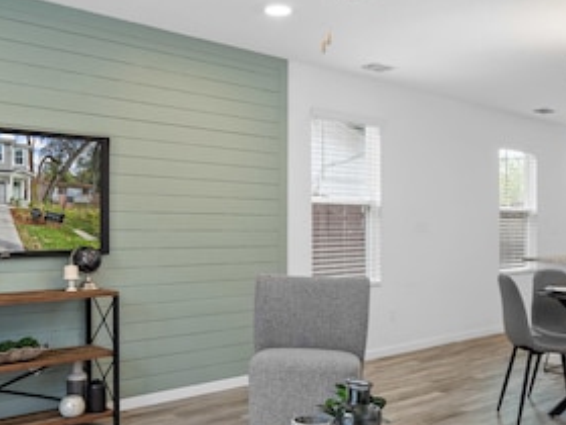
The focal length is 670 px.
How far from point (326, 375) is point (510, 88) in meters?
4.41

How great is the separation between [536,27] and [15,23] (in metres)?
3.42

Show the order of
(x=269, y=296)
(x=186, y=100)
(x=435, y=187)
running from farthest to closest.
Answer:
(x=435, y=187), (x=186, y=100), (x=269, y=296)

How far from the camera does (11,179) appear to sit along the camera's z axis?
158 inches

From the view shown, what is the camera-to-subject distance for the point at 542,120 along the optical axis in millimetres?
8492

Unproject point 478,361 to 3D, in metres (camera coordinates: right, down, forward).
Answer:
(1.82, 1.39, 6.12)

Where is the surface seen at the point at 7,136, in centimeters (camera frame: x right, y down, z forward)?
(-163, -44, 400)

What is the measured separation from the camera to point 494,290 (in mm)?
7747

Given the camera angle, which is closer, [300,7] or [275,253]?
[300,7]

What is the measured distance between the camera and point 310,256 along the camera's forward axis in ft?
18.7

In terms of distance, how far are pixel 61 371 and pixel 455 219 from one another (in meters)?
4.60

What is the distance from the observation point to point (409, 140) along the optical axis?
6721 mm

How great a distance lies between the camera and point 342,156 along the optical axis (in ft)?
20.1

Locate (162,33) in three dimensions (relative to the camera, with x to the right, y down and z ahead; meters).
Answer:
(-0.84, -1.24, 4.79)

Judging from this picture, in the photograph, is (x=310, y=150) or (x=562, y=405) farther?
(x=310, y=150)

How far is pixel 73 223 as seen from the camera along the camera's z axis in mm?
4240

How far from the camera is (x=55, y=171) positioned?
4182mm

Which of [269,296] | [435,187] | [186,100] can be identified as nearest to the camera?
[269,296]

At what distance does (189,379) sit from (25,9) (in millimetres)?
2673

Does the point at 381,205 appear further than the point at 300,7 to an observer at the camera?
Yes

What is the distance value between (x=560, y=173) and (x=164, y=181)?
613 cm

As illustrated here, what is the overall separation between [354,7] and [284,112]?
137 cm

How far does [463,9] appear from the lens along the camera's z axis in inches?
171
